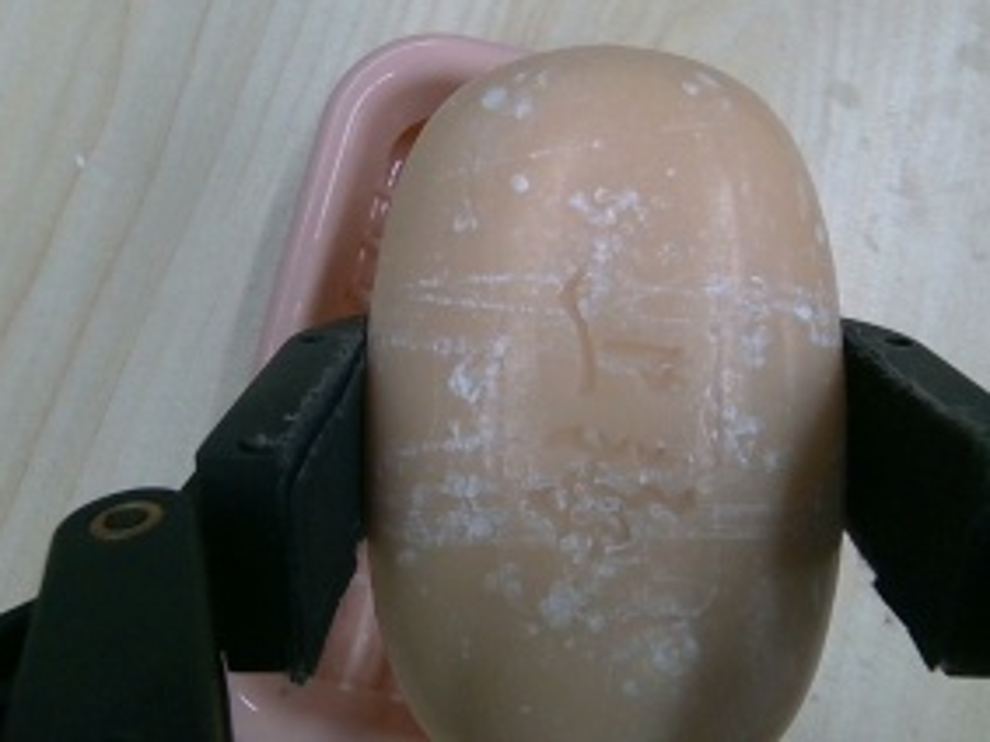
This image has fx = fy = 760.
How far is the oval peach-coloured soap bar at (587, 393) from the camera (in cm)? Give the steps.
Physical span ≈ 5.1 cm
Edges: (372, 393), (841, 393)
Span in the image = 841 − 372 = 469 px
Distance = focal length × physical span ÷ span in the image = 760 × 5.1 ÷ 469 = 8.3 cm
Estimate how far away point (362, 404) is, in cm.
8.5
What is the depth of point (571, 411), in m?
0.075
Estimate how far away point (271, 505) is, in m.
0.065
